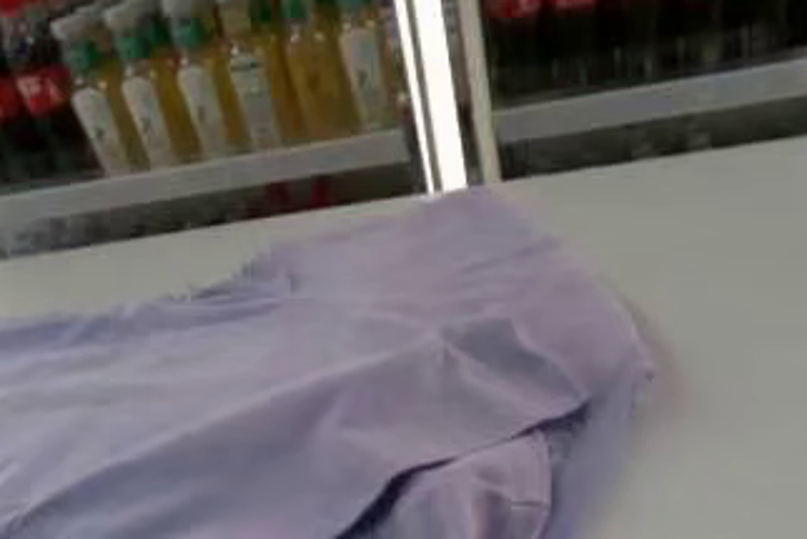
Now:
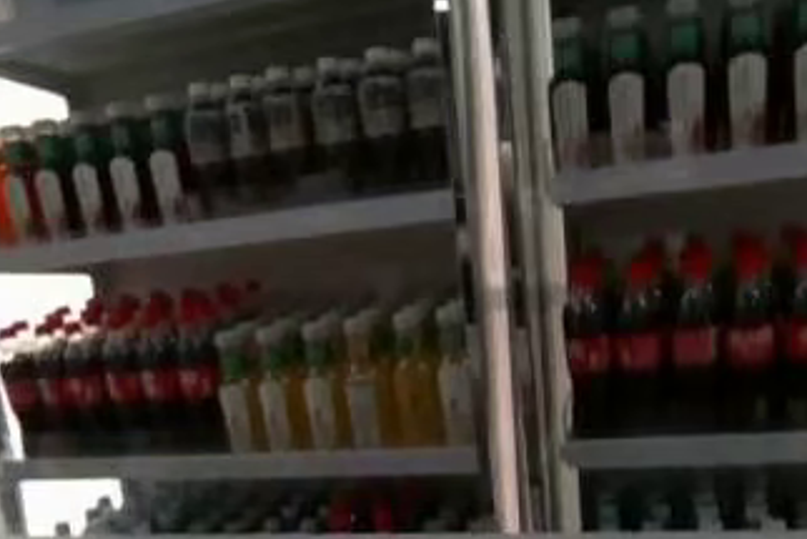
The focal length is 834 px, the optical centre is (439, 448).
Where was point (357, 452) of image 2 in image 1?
[256, 155]
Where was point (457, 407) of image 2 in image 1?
[367, 82]
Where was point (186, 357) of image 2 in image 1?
[19, 58]
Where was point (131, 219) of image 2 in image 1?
out of view
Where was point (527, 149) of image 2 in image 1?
out of view
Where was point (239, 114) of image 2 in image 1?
out of view
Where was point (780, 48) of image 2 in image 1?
out of view
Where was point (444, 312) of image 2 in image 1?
out of view
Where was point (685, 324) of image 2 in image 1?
out of view
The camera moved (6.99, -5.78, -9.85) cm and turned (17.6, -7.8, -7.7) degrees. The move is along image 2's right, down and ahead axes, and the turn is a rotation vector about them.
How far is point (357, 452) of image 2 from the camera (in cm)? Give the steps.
In image 1: (256, 155)
Lens distortion: small
Corrected for the turn = (256, 155) rotated by (-17.6, 7.8, 7.7) degrees = (401, 412)
Parallax in x = 401 - 357 = 44 px
Pixels from centre = 401 - 439 = -38 px
Depth = (focal length * move right - pixels from centre * move ahead) / parallax = (834 * 6.99 - (-38) * (-9.85)) / 44 = (5829.66 - 374.3) / 44 = 5455.36 / 44 = 124.0 cm
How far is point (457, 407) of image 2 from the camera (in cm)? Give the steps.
In image 1: (367, 82)
Lens distortion: small
Corrected for the turn = (367, 82) rotated by (-17.6, 7.8, 7.7) degrees = (512, 360)
Parallax in x = 512 - 457 = 55 px
Pixels from centre = 512 - 439 = 73 px
Depth = (focal length * move right - pixels from centre * move ahead) / parallax = (834 * 6.99 - 73 * (-9.85)) / 55 = (5829.66 - (-719.05)) / 55 = 6548.71 / 55 = 119.1 cm
